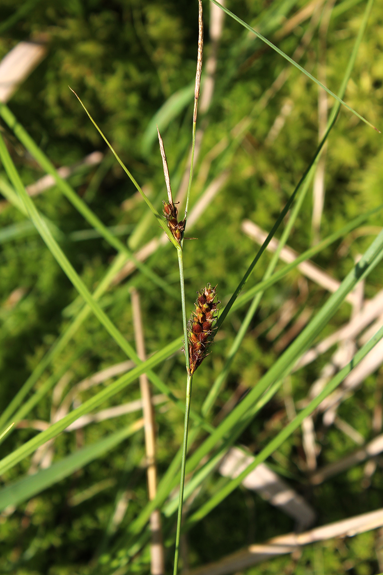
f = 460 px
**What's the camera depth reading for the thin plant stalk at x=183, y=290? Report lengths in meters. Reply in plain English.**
Approximately 0.103 m.

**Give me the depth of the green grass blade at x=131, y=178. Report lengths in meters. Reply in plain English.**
I'd say 0.102 m.

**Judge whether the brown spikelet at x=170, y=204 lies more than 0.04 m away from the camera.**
Yep

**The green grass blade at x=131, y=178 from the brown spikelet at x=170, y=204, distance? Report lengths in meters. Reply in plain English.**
Estimated: 0.012 m.

